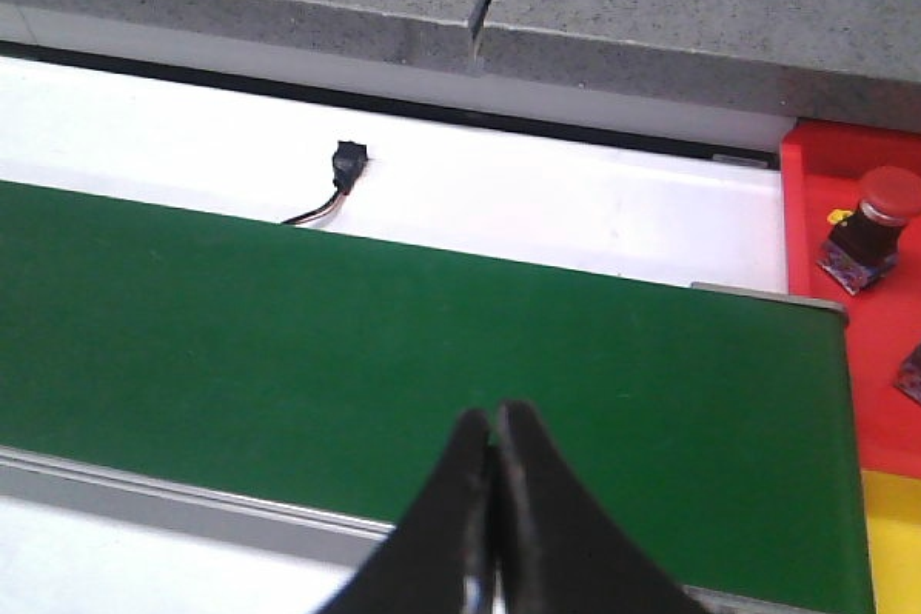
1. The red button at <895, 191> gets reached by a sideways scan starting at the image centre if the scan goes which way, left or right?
Right
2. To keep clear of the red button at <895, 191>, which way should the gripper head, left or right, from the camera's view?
Left
